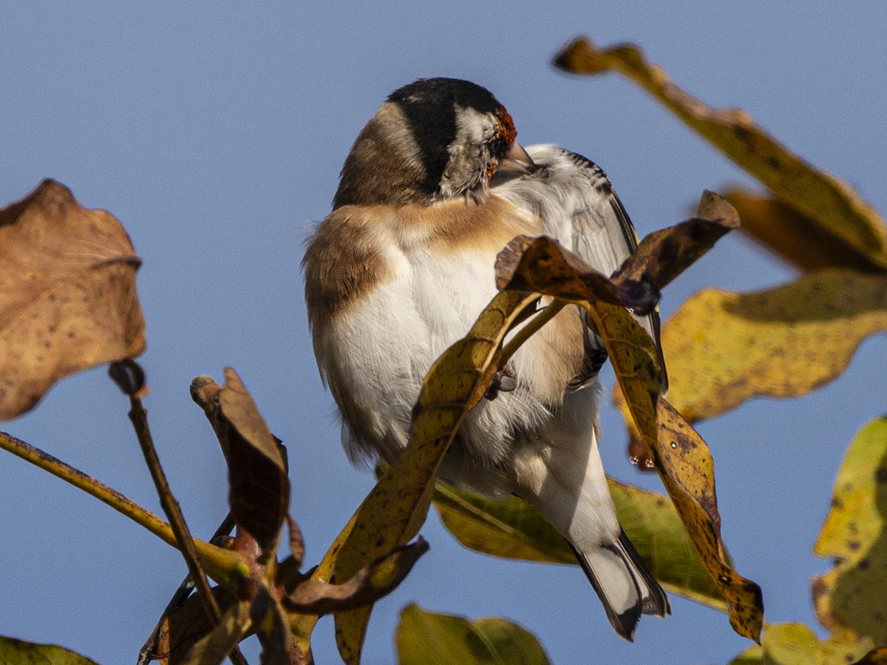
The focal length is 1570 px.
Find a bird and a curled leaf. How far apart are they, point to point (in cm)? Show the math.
Bird: at (440, 291), depth ≈ 32.8 cm
Curled leaf: at (551, 547), depth ≈ 30.6 cm
Gap across the image ≈ 5.5 cm
Depth gap = 32.8 - 30.6 = 2.2 cm
Distance = √(gap across the image² + depth gap²) = √(5.5² + 2.2²) = 5.9 cm
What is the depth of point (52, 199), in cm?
20.7
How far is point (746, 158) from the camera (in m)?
0.204
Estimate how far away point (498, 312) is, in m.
0.214
